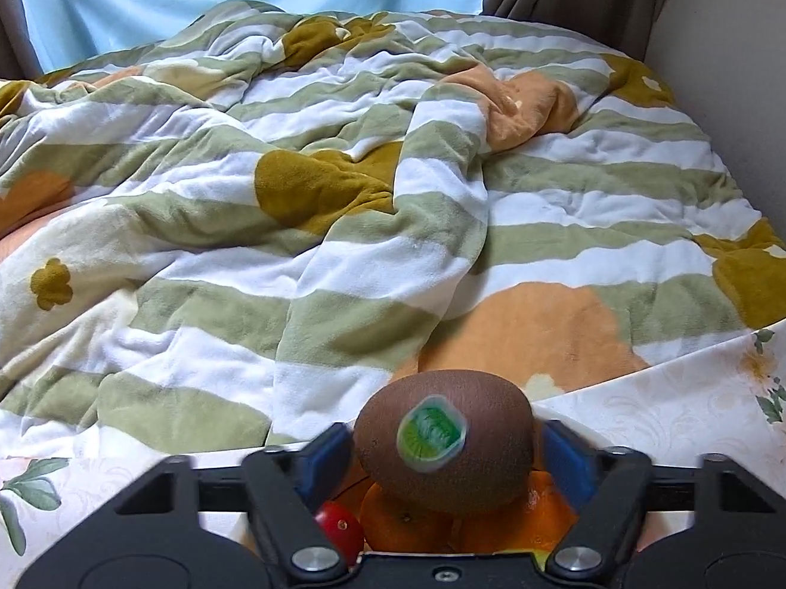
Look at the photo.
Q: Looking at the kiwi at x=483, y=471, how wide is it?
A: Approximately 56 millimeters.
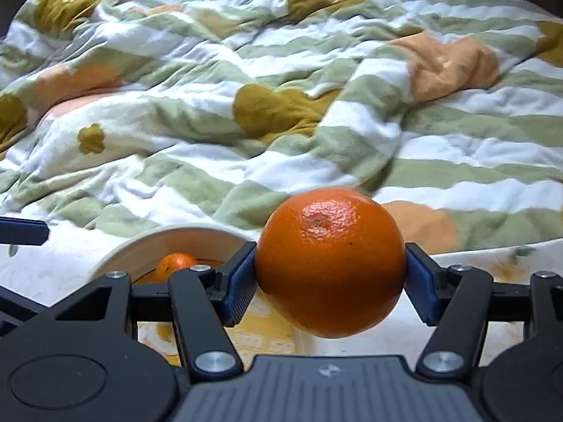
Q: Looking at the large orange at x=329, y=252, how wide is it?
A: Approximately 48 millimeters.
